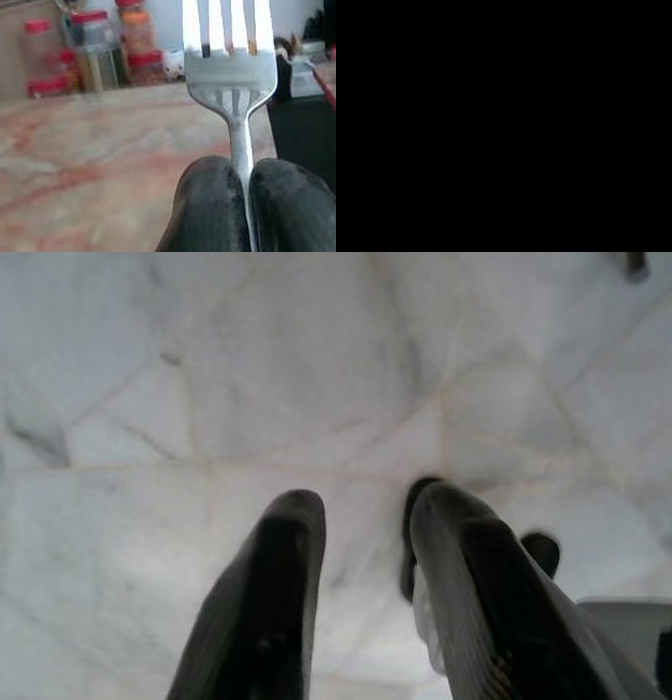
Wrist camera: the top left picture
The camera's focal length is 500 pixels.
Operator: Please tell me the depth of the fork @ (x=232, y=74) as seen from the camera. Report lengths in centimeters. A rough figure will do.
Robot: 13 centimeters
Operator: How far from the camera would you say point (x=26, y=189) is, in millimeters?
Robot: 595 millimeters
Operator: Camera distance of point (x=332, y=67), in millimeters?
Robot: 934 millimeters
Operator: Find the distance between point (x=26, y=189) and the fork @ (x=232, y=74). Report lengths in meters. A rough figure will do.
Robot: 0.51 meters
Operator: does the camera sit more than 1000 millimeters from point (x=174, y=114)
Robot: no
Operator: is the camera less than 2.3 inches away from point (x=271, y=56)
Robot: no
